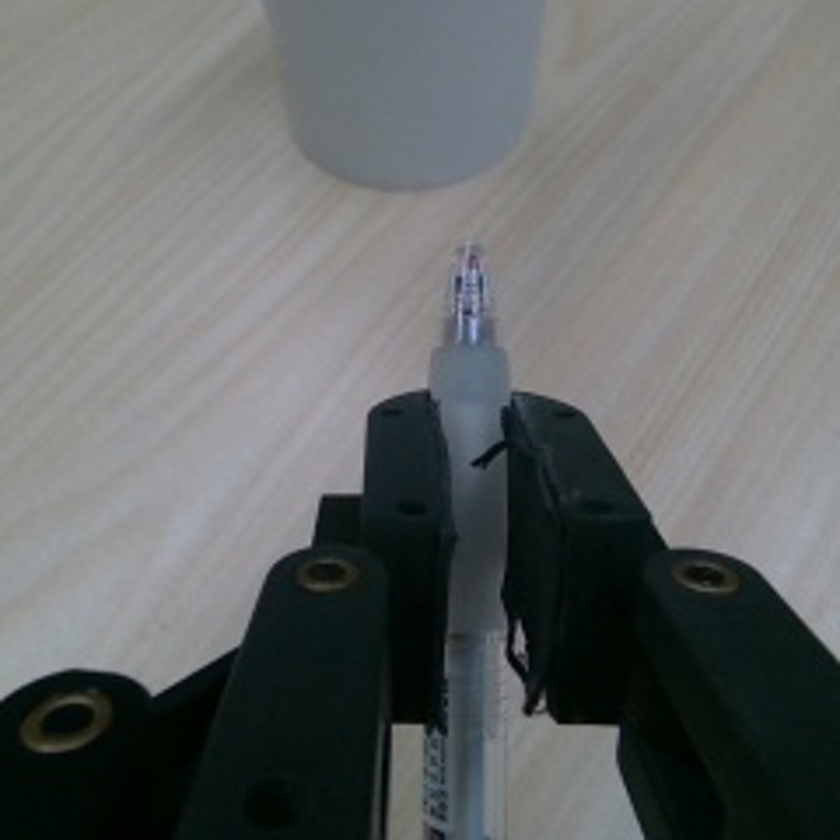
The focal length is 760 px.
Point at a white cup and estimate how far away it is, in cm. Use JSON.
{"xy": [407, 71], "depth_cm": 20.5}
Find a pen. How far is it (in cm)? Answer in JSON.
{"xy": [470, 362], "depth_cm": 10.5}
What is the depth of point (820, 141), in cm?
24.6
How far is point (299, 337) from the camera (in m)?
0.217
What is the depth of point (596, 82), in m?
0.264
